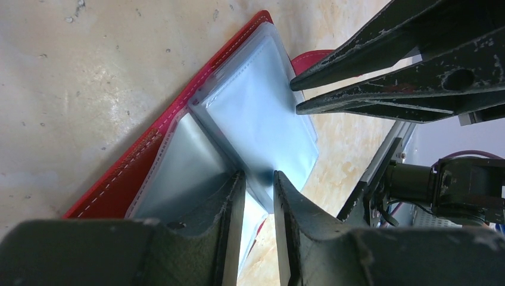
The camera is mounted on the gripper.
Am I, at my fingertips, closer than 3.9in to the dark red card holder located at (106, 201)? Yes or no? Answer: Yes
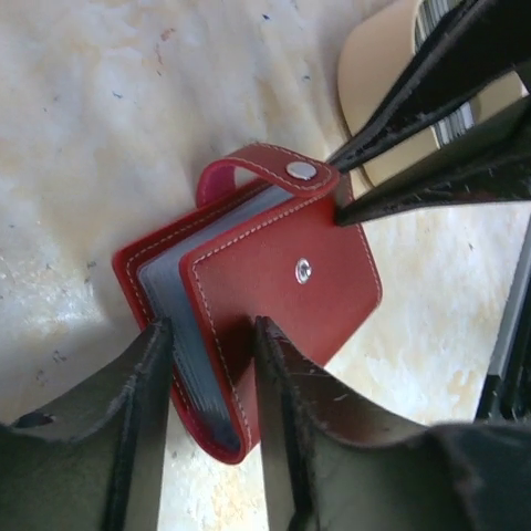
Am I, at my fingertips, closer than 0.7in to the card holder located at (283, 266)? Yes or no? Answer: No
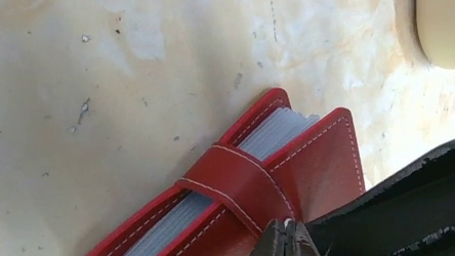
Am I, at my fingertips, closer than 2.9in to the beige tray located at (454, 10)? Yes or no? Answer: No
